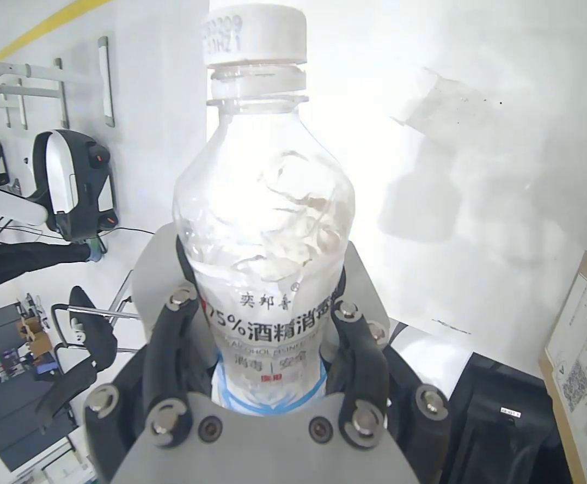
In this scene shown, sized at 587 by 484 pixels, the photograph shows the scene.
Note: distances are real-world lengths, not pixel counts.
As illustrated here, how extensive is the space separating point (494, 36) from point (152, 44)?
1.504 m

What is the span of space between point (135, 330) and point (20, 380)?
3.947 metres

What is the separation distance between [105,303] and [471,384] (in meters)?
2.605

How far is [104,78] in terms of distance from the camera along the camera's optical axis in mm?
1343

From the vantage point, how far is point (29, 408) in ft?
11.650

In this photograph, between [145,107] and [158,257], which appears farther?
[145,107]

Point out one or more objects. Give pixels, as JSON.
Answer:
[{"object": "clear bottle", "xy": [261, 201]}]

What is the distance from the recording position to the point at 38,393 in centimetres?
370.9

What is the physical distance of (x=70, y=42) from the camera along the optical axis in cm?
147.9

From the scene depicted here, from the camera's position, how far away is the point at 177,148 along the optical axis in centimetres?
125.3

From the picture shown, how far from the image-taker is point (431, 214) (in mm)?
260

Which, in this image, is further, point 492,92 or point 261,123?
point 492,92

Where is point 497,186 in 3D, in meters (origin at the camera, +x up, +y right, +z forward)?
(0.047, 0.173, 0.229)

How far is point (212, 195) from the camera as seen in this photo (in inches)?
2.89

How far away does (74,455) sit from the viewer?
4.164m

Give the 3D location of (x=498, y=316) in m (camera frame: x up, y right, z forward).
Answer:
(-0.070, 0.193, 0.252)

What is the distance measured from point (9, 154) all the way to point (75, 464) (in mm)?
5577

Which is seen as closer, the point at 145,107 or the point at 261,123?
the point at 261,123
